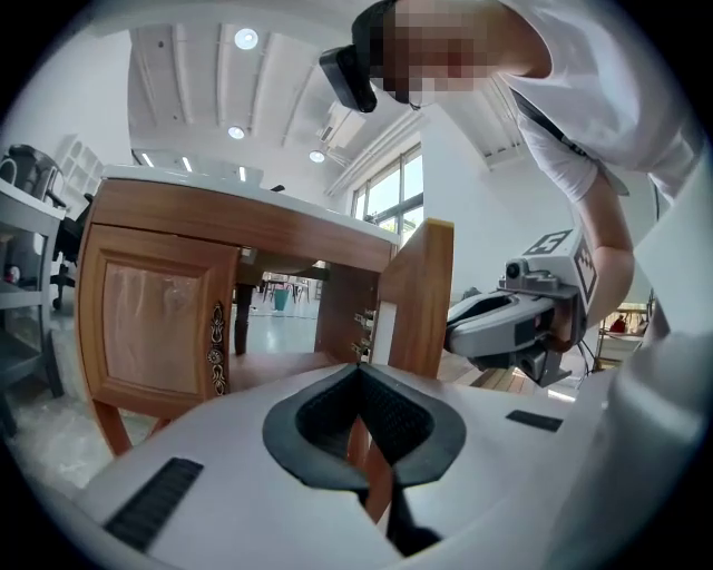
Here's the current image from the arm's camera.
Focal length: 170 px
I need to know if point (378, 130) is closer than 860 centimetres to the camera. True or false?
=> true
Along the viewing direction, how far away is point (325, 131)?
=> 393 centimetres
From this vantage point, how far off is point (466, 190)?
=> 245 centimetres
